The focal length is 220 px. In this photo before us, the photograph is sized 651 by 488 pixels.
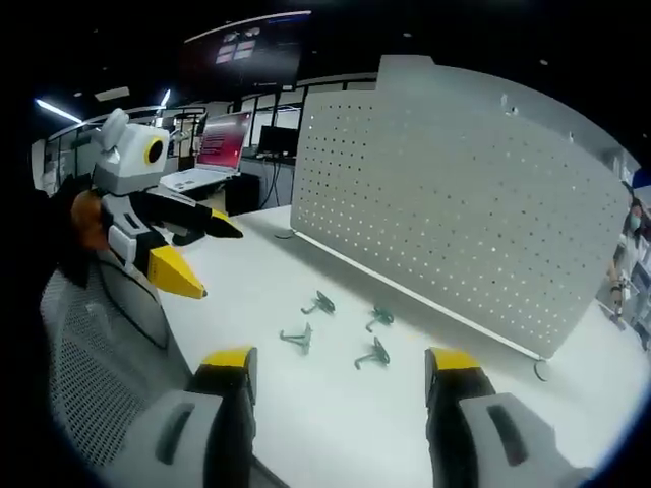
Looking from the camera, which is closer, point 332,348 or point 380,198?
point 332,348

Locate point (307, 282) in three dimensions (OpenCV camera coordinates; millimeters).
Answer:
(-57, 61, 396)

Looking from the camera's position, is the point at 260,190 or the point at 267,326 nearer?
the point at 267,326

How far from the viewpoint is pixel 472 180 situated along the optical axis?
10.92 inches

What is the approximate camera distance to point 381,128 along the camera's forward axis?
0.345 m

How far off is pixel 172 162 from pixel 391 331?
4.533 metres

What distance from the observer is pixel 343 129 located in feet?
1.294

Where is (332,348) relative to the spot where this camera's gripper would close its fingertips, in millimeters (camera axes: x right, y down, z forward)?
(-20, 78, 142)

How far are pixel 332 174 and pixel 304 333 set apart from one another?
1.069 feet

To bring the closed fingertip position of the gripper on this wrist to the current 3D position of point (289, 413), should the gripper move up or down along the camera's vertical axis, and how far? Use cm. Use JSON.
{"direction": "down", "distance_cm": 11.8}

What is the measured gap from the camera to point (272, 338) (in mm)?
267

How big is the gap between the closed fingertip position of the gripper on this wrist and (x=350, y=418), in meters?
0.137

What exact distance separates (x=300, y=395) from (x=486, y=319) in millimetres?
336

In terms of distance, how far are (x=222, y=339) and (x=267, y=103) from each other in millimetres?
5570

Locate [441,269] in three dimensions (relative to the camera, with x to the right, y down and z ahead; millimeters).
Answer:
(184, 36, 351)

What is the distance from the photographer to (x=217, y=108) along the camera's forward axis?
13.099ft

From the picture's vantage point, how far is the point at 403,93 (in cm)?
29.5

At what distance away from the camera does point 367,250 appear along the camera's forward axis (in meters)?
0.443

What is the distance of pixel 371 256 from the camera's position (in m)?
0.441

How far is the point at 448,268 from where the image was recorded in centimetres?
34.4

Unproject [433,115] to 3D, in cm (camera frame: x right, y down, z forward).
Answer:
(15.8, -22.2, 28.0)

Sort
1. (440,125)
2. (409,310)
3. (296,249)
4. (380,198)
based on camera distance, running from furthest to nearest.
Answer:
(296,249)
(380,198)
(409,310)
(440,125)

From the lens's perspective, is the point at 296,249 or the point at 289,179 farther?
the point at 289,179

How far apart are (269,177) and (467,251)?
2529 mm

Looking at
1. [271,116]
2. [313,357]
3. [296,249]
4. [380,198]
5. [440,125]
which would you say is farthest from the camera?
[271,116]

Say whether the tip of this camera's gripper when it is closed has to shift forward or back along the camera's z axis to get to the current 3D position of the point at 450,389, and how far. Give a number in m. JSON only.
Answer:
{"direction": "back", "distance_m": 0.063}

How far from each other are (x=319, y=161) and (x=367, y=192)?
14.3 cm
